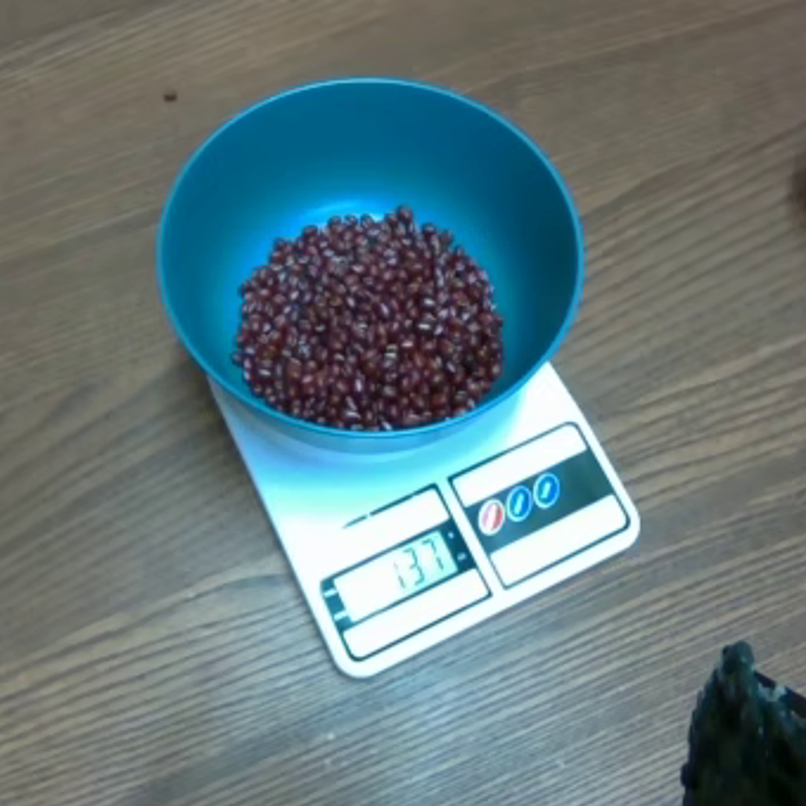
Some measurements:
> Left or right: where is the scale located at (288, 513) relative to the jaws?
left
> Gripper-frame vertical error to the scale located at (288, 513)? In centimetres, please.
11.4 centimetres down
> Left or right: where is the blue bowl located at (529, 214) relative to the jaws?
right
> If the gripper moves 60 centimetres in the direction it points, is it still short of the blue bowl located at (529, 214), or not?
no
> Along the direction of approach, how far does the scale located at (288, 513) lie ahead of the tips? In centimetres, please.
22.4 centimetres
